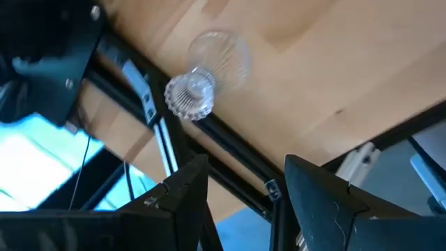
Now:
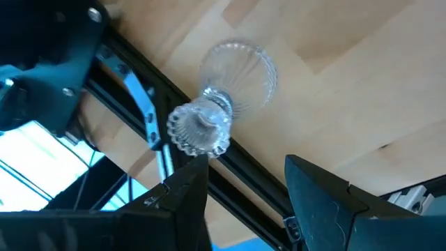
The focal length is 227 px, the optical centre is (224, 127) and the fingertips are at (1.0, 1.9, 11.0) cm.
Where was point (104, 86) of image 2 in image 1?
[103, 75]
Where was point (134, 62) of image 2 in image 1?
[130, 53]
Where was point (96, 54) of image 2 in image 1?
[97, 47]
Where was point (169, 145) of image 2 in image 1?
[165, 118]
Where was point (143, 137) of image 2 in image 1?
[140, 119]
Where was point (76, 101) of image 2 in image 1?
[76, 92]
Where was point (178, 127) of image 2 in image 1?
[173, 95]
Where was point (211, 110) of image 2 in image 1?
[200, 82]
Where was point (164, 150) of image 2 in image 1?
[161, 123]
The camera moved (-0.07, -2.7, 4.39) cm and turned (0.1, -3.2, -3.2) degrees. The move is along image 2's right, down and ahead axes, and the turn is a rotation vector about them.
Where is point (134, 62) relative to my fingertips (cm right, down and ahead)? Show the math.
Same point in image 1: (130, 53)
Lens distortion: small
Without the rotation = (130, 53) rotated by (-0.1, 3.2, 3.2) degrees = (149, 50)
Parallax in x = 149 - 134 = 15 px
Pixels from centre = 149 - 224 = -75 px
Depth = (focal length * move right - pixels from centre * move ahead) / parallax = (227 * (-0.07) - (-75) * 4.39) / 15 = (-15.89 - (-329.25)) / 15 = 313.36 / 15 = 20.9 cm
Right of the camera = (x - centre x) * depth / focal length = (134 - 224) * 20.9 / 227 = -8.3 cm
Down from the camera = (y - centre y) * depth / focal length = (62 - 127) * 20.9 / 227 = -6.0 cm
Offset = (right, down, depth) - fingertips = (-8.3, -6.0, 20.9) - (1.0, 1.9, 11.0) = (-9.3, -7.9, 9.9) cm
Between the fingers? no
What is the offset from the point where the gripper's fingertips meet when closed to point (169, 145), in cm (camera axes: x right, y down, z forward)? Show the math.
Same point in image 1: (165, 118)
Lens distortion: small
Without the rotation = (165, 118) rotated by (-0.1, 3.2, 3.2) degrees = (179, 116)
Parallax in y = 116 - 145 = -29 px
Pixels from centre = 116 - 127 = -11 px
Depth = (focal length * move down - pixels from centre * move ahead) / parallax = (227 * (-2.7) - (-11) * 4.39) / (-29) = (-612.9 - (-48.29)) / (-29) = -564.61 / (-29) = 19.5 cm
Right of the camera = (x - centre x) * depth / focal length = (169 - 224) * 19.5 / 227 = -4.7 cm
Down from the camera = (y - centre y) * depth / focal length = (145 - 127) * 19.5 / 227 = 1.5 cm
Offset = (right, down, depth) - fingertips = (-4.7, 1.5, 19.5) - (1.0, 1.9, 11.0) = (-5.7, -0.4, 8.5) cm
Between the fingers? no
